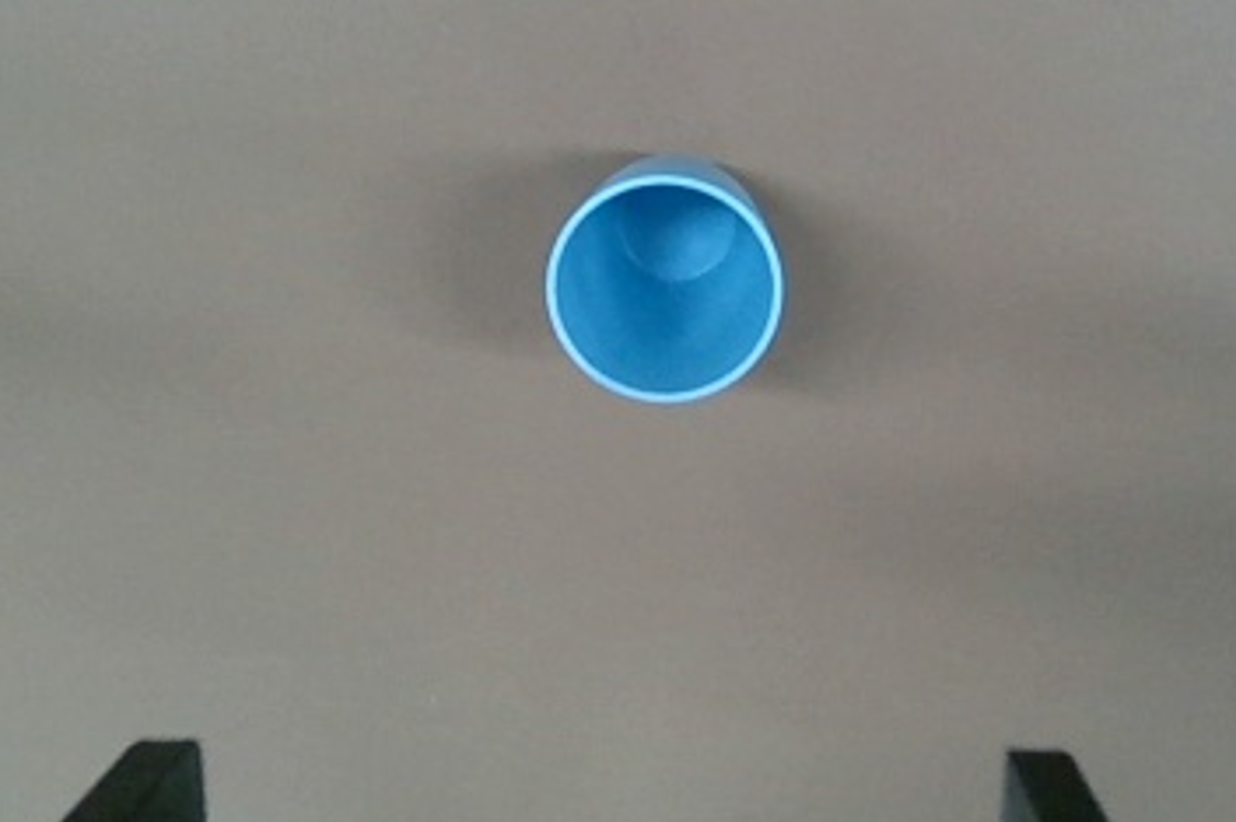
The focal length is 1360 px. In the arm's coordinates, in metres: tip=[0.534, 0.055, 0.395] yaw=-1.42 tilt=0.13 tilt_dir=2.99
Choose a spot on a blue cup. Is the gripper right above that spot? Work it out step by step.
Blue cup: at (670, 264)
Where the gripper would land: (704, 207)
Error right in the picture ≈ -0.014 m
Error up in the picture ≈ -0.023 m
Picture right, in the arm's axes = (cos(yaw), sin(yaw)) = (cos(-1.42), sin(-1.42)) = (0.150, -0.989)
Picture up, in the arm's axes = (-sin(yaw), cos(yaw)) = (0.989, 0.150)
Move = error right × picture right + error up × picture up = -0.014 × (0.150, -0.989) + (-0.023) × (0.989, 0.150) = (-0.025, 0.010) m
Goal = tip + move = (0.534, 0.055) + (-0.025, 0.010) = (0.509, 0.065) m
Length of the move = √((-0.025)² + 0.010²) = 0.027 m
Lined up (within 0.02 m)? 0.027 ≥ 0.02, so no
